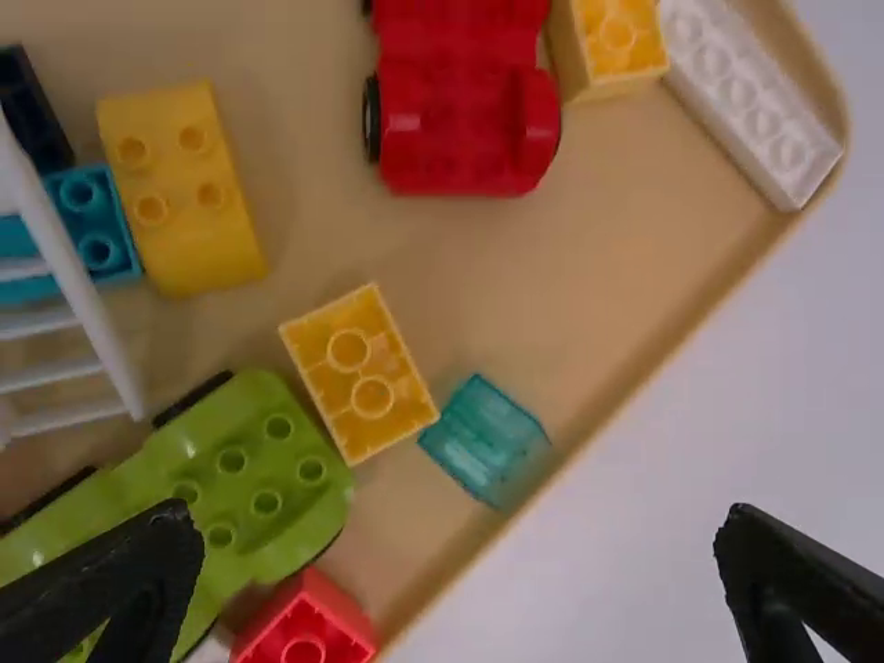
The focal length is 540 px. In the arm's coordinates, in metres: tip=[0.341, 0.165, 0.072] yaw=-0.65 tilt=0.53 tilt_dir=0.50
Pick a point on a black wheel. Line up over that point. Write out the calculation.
Black wheel: at (373, 89)
Where the gripper would land: (390, 442)
Error right in the image ~ -0.009 m
Error up in the image ~ 0.111 m
Image right, in the arm's axes = (cos(yaw), sin(yaw)) = (cos(-0.65), sin(-0.65)) = (0.796, -0.605)
Image up, in the arm's axes = (-sin(yaw), cos(yaw)) = (0.605, 0.796)
Move = error right * image right + error up * image up = -0.009 * (0.796, -0.605) + 0.111 * (0.605, 0.796) = (0.060, 0.094) m
New position = tip + move = (0.341, 0.165) + (0.060, 0.094) = (0.401, 0.259) m
Length of the move = sqrt(0.060**2 + 0.094**2) = 0.112 m
Lined up before the move (within 0.02 m)? 0.112 >= 0.02, so no
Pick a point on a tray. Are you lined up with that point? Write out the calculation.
Tray: at (562, 290)
Where the gripper would land: (390, 442)
Error right in the image ~ 0.064 m
Error up in the image ~ 0.055 m
Image right, in the arm's axes = (cos(yaw), sin(yaw)) = (cos(-0.65), sin(-0.65)) = (0.796, -0.605)
Image up, in the arm's axes = (-sin(yaw), cos(yaw)) = (0.605, 0.796)
Move = error right * image right + error up * image up = 0.064 * (0.796, -0.605) + 0.055 * (0.605, 0.796) = (0.084, 0.005) m
New position = tip + move = (0.341, 0.165) + (0.084, 0.005) = (0.425, 0.170) m
Length of the move = sqrt(0.084**2 + 0.005**2) = 0.084 m
Lined up (within 0.02 m)? 0.084 >= 0.02, so no
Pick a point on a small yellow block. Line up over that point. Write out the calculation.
Small yellow block: at (351, 358)
Where the gripper would land: (390, 442)
Error right in the image ~ -0.015 m
Error up in the image ~ 0.030 m
Image right, in the arm's axes = (cos(yaw), sin(yaw)) = (cos(-0.65), sin(-0.65)) = (0.796, -0.605)
Image up, in the arm's axes = (-sin(yaw), cos(yaw)) = (0.605, 0.796)
Move = error right * image right + error up * image up = -0.015 * (0.796, -0.605) + 0.030 * (0.605, 0.796) = (0.006, 0.033) m
New position = tip + move = (0.341, 0.165) + (0.006, 0.033) = (0.347, 0.198) m
Length of the move = sqrt(0.006**2 + 0.033**2) = 0.034 m
Lined up before the move (within 0.02 m)? 0.034 >= 0.02, so no
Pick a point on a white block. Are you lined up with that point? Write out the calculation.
White block: at (725, 76)
Where the gripper would land: (390, 442)
Error right in the image ~ 0.127 m
Error up in the image ~ 0.138 m
Image right, in the arm's axes = (cos(yaw), sin(yaw)) = (cos(-0.65), sin(-0.65)) = (0.796, -0.605)
Image up, in the arm's axes = (-sin(yaw), cos(yaw)) = (0.605, 0.796)
Move = error right * image right + error up * image up = 0.127 * (0.796, -0.605) + 0.138 * (0.605, 0.796) = (0.185, 0.033) m
New position = tip + move = (0.341, 0.165) + (0.185, 0.033) = (0.526, 0.198) m
Length of the move = sqrt(0.185**2 + 0.033**2) = 0.188 m
Lined up (within 0.02 m)? 0.188 >= 0.02, so no
